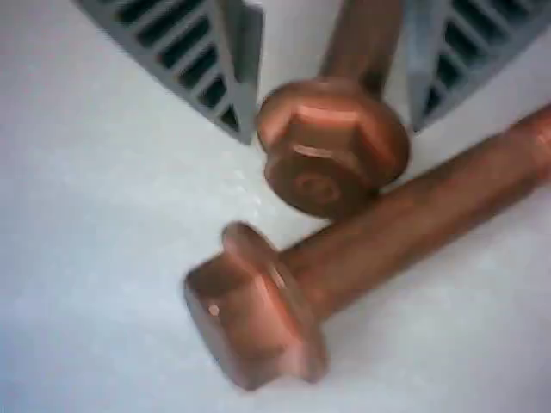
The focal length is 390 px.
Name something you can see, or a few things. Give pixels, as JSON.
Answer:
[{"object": "bolt", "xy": [332, 150]}]

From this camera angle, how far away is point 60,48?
13.3cm

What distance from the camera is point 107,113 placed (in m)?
0.142

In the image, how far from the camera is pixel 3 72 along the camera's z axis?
13.5cm

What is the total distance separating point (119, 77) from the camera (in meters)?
0.137
